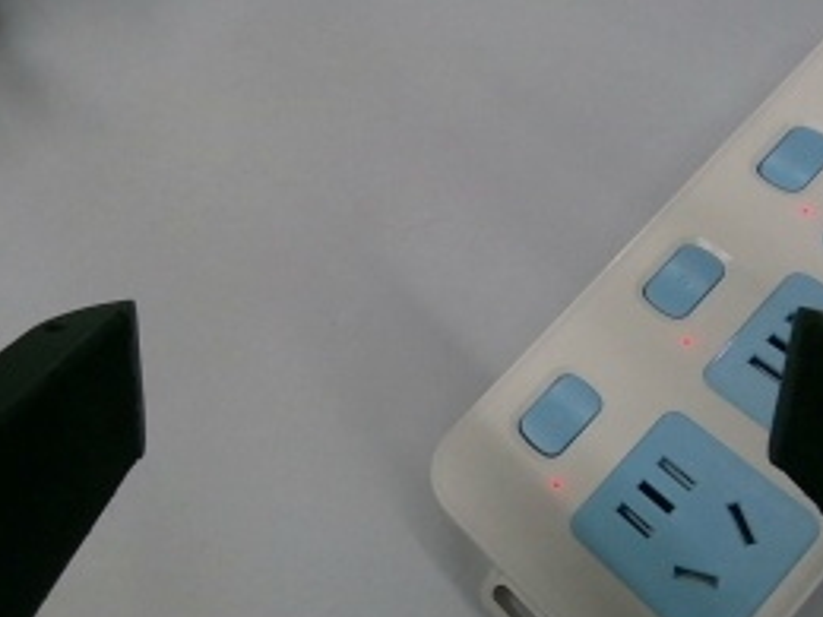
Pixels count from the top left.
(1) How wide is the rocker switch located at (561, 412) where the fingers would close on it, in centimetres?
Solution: 1.1 centimetres.
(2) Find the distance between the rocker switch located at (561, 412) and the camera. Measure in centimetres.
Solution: 14.8 centimetres.
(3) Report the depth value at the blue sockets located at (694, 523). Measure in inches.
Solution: 5.2 inches.
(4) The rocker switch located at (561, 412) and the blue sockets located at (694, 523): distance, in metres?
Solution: 0.033 metres.
